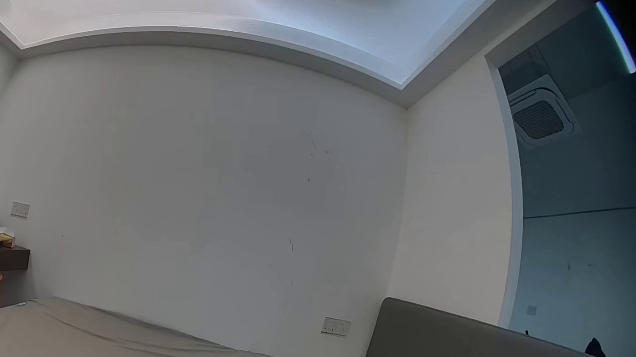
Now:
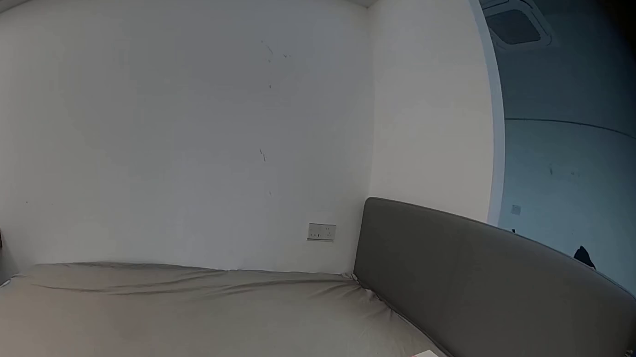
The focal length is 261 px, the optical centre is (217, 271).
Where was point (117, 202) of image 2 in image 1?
[146, 261]
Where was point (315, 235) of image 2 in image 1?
[328, 329]
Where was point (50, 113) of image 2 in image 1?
[104, 160]
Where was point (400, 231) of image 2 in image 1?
[412, 333]
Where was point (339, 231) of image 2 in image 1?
[353, 328]
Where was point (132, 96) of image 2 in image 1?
[181, 165]
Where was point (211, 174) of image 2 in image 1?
[239, 255]
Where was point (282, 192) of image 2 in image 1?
[303, 283]
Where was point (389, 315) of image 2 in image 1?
out of view
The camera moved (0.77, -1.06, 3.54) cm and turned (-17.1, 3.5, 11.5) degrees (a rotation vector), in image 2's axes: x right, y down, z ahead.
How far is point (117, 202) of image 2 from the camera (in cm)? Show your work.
Same point in image 1: (146, 261)
Lens distortion: too large to triangulate
Depth ≈ 131.2 cm
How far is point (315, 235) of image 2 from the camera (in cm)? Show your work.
Same point in image 1: (328, 329)
Lens distortion: too large to triangulate
Depth ≈ 144.1 cm
